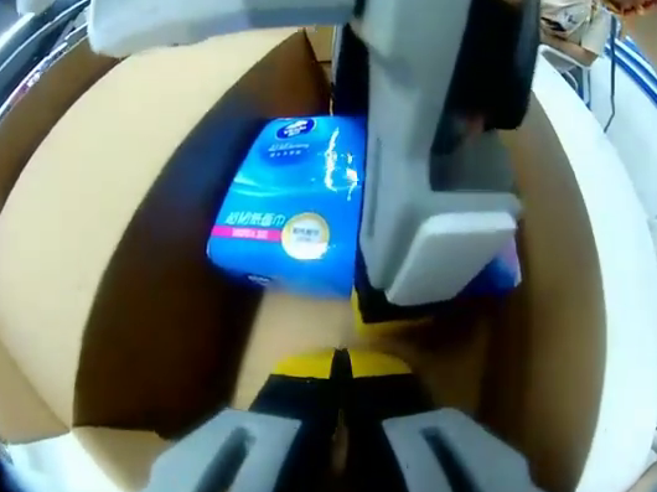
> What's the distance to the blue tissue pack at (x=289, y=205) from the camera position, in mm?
106mm
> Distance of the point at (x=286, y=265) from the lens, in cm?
10.1cm
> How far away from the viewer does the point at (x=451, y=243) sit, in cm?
4.4cm
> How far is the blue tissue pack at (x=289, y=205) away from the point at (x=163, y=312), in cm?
7.5cm
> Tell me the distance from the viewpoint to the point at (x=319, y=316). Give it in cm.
14.2cm
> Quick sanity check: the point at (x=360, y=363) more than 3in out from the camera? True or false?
True
